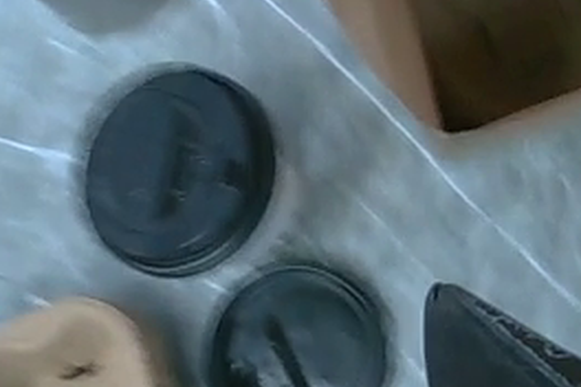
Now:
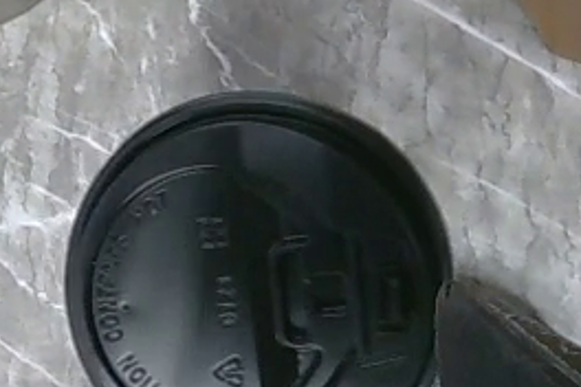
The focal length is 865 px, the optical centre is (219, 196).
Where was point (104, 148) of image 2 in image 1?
hidden
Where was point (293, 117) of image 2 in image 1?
[215, 80]
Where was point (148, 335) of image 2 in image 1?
[107, 171]
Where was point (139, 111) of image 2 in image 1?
hidden
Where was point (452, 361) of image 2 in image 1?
on the gripper
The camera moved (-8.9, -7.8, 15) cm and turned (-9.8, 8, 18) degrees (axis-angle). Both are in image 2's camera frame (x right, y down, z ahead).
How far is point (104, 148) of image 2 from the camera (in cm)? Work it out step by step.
Match in image 1: hidden, so can't triangulate
Depth by eye: about 31.4 cm
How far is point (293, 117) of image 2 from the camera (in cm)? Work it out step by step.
Match in image 1: (215, 80)
Lens distortion: small
Corrected for the turn = (215, 80) rotated by (9.8, -8, -18) degrees = (31, -49)
Parallax in x = 31 - 293 = -262 px
Pixels from centre = 31 - 219 = -188 px
Depth = (focal length * move right - pixels from centre * move ahead) / parallax = (865 * (-8.9) - (-188) * 15) / (-262) = (-7698.5 - (-2820)) / (-262) = -4878.5 / (-262) = 18.6 cm
